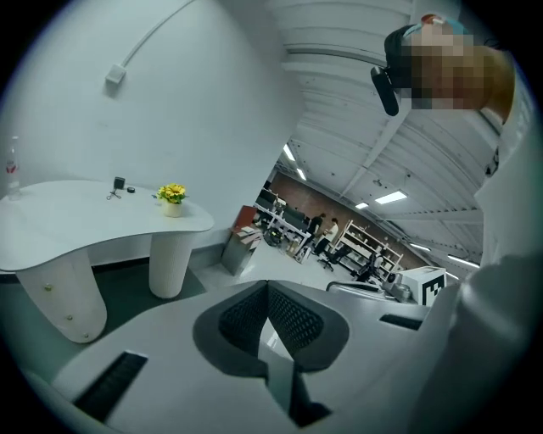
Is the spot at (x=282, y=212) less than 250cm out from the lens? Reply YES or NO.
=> NO
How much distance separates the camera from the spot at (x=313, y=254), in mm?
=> Somewhere near 4803mm.
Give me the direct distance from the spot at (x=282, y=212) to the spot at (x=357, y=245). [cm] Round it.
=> Best guess: 408cm.
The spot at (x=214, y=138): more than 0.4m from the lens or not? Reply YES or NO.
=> YES
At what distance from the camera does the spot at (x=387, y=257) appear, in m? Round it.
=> About 4.56m from the camera.
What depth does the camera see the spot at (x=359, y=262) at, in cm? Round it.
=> 503cm or so.
